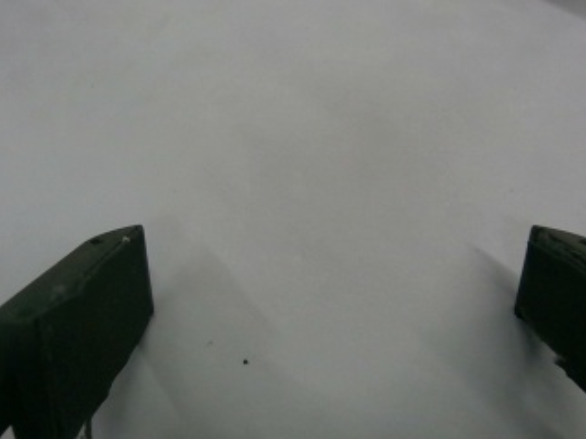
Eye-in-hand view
The estimated depth of pixel [537, 132] from the camera is 12.1 cm.
In this image, the depth of pixel [125, 92] is roughly 13.2 cm.
Relative to the camera, pixel [174, 262] sits at a depth of 10.4 cm.
Of the two, pixel [550, 344] and pixel [555, 127], the farther is pixel [555, 127].
